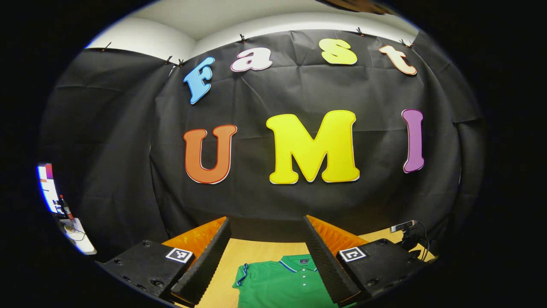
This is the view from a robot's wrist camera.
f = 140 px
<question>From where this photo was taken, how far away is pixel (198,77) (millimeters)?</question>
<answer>537</answer>
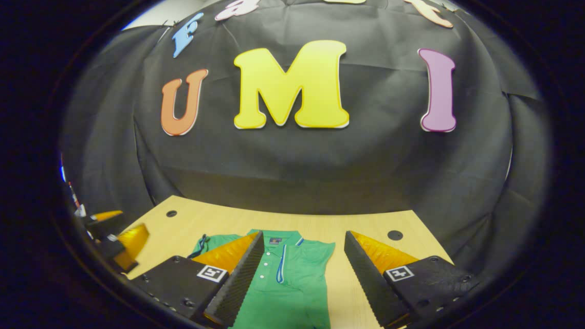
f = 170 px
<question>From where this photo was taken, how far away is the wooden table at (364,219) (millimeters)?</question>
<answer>520</answer>
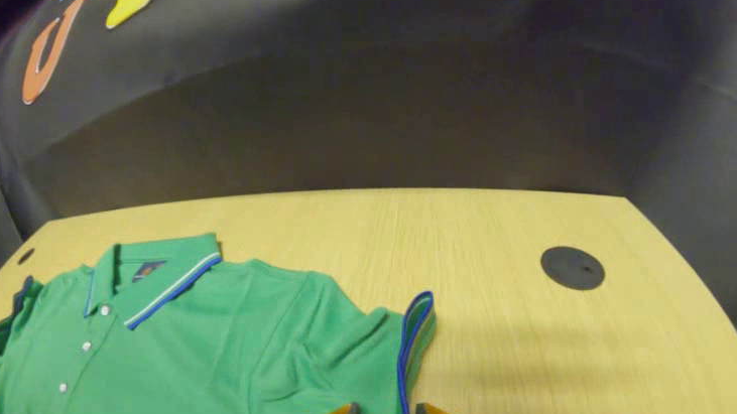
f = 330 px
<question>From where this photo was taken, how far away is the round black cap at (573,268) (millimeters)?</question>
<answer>202</answer>
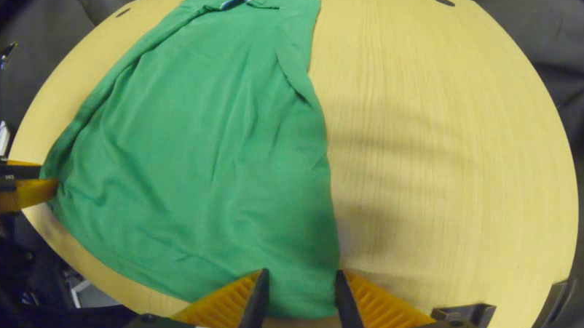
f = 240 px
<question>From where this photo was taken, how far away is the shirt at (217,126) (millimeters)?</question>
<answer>173</answer>
